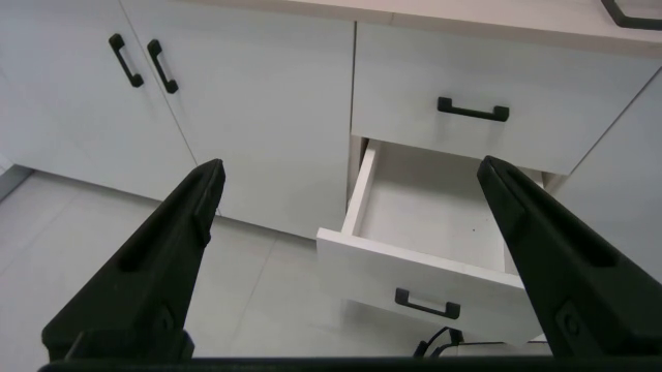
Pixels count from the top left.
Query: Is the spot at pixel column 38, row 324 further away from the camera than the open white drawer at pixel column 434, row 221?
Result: Yep
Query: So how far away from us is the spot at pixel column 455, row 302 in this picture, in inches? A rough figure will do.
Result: 20
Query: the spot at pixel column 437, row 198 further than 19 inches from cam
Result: Yep
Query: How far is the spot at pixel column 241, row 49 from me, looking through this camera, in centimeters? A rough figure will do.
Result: 55
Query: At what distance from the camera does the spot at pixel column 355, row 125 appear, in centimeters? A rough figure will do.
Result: 61
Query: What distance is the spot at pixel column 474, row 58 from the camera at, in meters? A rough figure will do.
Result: 0.46
